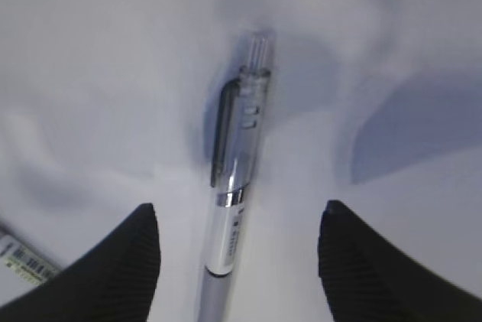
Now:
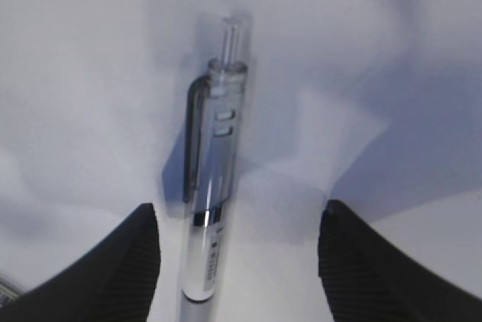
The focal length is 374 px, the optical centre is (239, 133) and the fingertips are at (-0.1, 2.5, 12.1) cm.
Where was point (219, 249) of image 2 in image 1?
[240, 228]
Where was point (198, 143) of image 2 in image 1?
[227, 134]
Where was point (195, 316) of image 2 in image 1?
[216, 289]
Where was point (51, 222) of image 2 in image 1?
[89, 197]
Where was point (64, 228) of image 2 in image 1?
[100, 204]
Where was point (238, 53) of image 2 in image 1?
[264, 60]
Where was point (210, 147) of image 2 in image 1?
[237, 137]
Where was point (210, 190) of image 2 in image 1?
[234, 174]
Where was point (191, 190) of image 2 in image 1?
[217, 177]
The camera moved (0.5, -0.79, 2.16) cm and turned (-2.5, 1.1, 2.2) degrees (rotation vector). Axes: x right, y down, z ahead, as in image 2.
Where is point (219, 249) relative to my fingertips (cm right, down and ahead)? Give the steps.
Match in image 1: (240, 228)
Lens distortion: small
With the camera's turn undone = (240, 228) rotated by (2.5, -1.1, -2.2) degrees = (236, 211)
Disparity in y = 211 − 249 = -38 px
Pixels from centre = 211 − 133 = 78 px
Depth = (focal length × move down − pixels from centre × move ahead) / disparity = (374 × (-0.79) − 78 × 2.16) / (-38) = (-295.46 − 168.48) / (-38) = -463.94 / (-38) = 12.2 cm
Right of the camera = (x − centre x) × depth / focal length = (219 − 239) × 12.2 / 374 = -0.7 cm
Down from the camera = (y − centre y) × depth / focal length = (249 − 133) × 12.2 / 374 = 3.8 cm
From the fingertips = (right, down, depth) − fingertips = (-0.7, 3.8, 12.2) − (-0.1, 2.5, 12.1) = (-0.6, 1.3, 0.1) cm
Would closing now pinch that exact spot? maybe
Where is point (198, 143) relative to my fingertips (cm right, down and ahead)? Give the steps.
Match in image 1: (227, 134)
Lens distortion: small
With the camera's turn undone = (227, 134) rotated by (2.5, -1.1, -2.2) degrees = (220, 118)
Disparity in y = 118 − 143 = -25 px
Pixels from centre = 118 − 133 = -15 px
Depth = (focal length × move down − pixels from centre × move ahead) / disparity = (374 × (-0.79) − (-15) × 2.16) / (-25) = (-295.46 − (-32.4)) / (-25) = -263.06 / (-25) = 10.5 cm
Right of the camera = (x − centre x) × depth / focal length = (198 − 239) × 10.5 / 374 = -1.2 cm
Down from the camera = (y − centre y) × depth / focal length = (143 − 133) × 10.5 / 374 = 0.3 cm
From the fingertips = (right, down, depth) − fingertips = (-1.2, 0.3, 10.5) − (-0.1, 2.5, 12.1) = (-1.1, -2.2, -1.6) cm
Would closing now pinch that exact spot? no
